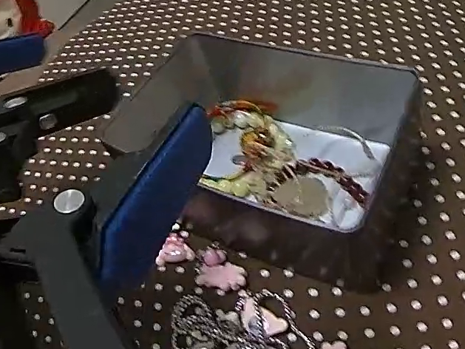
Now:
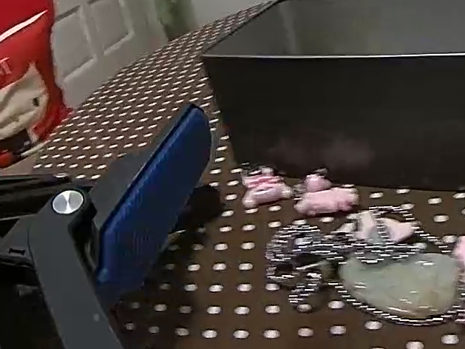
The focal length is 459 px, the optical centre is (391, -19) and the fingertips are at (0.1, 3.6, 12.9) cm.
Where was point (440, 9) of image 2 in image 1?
[351, 85]
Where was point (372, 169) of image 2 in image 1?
[264, 248]
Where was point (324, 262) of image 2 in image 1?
[213, 342]
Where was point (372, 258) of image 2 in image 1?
out of view
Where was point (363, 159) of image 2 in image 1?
[258, 237]
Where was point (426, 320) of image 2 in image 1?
out of view
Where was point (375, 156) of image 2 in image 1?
[268, 236]
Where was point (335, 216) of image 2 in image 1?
[226, 293]
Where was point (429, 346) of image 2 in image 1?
out of view
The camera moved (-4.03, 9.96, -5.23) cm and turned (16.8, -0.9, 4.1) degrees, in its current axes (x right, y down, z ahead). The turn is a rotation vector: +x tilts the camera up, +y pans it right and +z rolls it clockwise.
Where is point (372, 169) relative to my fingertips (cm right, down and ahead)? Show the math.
In image 1: (264, 248)
Lens distortion: too large to triangulate
Depth by eye ≈ 19.3 cm
Right of the camera ≈ -0.9 cm
Down from the camera ≈ 8.4 cm
Offset = (right, down, depth) − fingertips = (-0.9, 8.4, 19.3) − (0.1, 3.6, 12.9) = (-1.0, 4.8, 6.4) cm
Is that point where the fingertips would close? no
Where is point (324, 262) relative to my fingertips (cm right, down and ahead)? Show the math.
In image 1: (213, 342)
Lens distortion: too large to triangulate
Depth by eye ≈ 14.6 cm
Right of the camera ≈ -2.5 cm
Down from the camera ≈ 10.4 cm
Offset = (right, down, depth) − fingertips = (-2.5, 10.4, 14.6) − (0.1, 3.6, 12.9) = (-2.6, 6.8, 1.7) cm
Is that point where the fingertips would close? no
